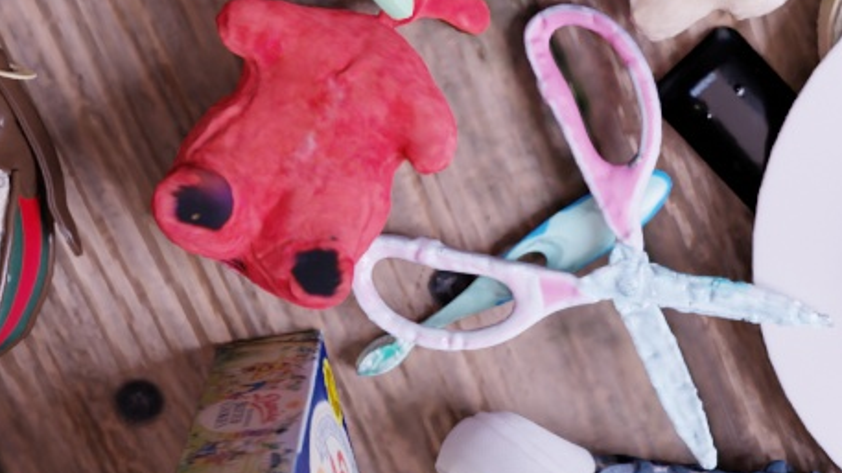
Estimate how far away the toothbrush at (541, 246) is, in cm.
60.9
